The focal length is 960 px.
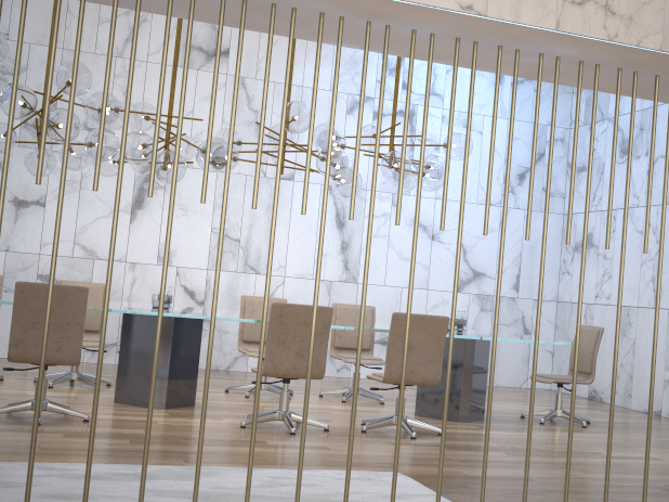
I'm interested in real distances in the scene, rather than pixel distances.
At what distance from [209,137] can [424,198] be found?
877 centimetres

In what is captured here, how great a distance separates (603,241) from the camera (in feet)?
41.2

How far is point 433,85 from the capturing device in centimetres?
1312

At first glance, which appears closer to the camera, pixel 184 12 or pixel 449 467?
pixel 184 12

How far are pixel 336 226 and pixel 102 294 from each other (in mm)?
3839

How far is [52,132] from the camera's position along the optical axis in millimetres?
7664

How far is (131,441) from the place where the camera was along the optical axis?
257 inches

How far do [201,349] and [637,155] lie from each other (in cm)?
602

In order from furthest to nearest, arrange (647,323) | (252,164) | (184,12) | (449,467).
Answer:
(252,164), (647,323), (449,467), (184,12)

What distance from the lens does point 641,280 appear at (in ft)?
38.2

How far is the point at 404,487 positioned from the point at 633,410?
6.75 m

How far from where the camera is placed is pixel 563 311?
528 inches

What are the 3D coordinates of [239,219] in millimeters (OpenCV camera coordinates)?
(-1204, -404, 12349)

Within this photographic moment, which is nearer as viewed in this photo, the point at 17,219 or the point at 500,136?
the point at 17,219

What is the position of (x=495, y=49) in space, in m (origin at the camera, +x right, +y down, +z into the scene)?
(0.88, -1.10, 5.16)

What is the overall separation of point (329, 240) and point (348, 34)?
758 centimetres

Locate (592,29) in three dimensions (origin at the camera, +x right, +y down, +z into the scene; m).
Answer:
(1.30, -1.11, 4.75)

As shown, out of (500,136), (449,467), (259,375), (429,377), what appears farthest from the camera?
(500,136)

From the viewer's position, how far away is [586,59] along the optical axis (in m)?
5.17

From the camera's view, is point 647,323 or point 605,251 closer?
point 647,323

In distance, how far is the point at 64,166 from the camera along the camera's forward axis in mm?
4300

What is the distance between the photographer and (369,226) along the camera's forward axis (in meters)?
4.69

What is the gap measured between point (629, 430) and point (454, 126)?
532 centimetres
